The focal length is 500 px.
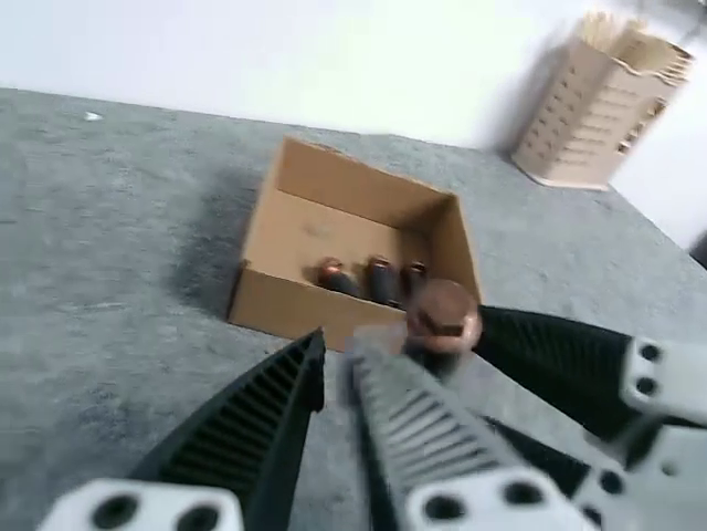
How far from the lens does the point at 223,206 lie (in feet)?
1.23

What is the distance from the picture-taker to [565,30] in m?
0.58

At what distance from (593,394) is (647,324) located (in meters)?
0.39

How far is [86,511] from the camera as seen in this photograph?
0.07 meters

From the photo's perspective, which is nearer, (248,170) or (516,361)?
(516,361)

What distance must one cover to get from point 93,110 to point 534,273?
40.6cm

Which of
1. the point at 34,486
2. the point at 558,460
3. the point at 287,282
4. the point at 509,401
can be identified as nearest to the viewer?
the point at 558,460

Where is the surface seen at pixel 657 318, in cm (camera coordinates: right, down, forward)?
(29.1, 5.0, 47.8)

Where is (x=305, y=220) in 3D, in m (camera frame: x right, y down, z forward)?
(-0.038, -0.036, 0.393)

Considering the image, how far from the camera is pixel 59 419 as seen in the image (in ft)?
0.73

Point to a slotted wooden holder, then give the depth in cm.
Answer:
(597, 100), 57.6 cm

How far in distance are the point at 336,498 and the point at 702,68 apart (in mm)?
779

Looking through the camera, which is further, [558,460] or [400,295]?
[400,295]

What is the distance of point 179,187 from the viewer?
1.229 feet

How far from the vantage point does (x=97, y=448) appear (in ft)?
0.72

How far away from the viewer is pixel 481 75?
1.892 ft

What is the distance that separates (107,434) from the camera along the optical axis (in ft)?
0.74

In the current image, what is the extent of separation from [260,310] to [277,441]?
0.665ft
